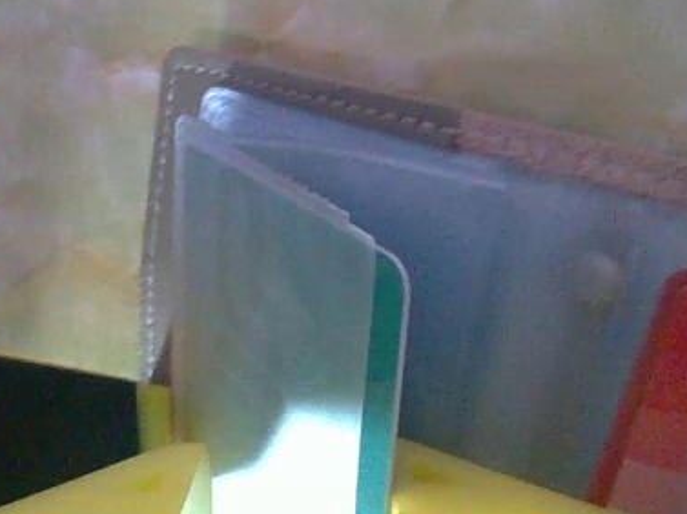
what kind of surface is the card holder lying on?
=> Cream, mottled-pattern surface
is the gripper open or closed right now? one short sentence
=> The gripper is open, with its yellow fingers apart.
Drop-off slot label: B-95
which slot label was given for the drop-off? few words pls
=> Slot B-95
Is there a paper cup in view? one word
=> No
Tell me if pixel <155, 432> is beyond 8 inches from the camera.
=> no
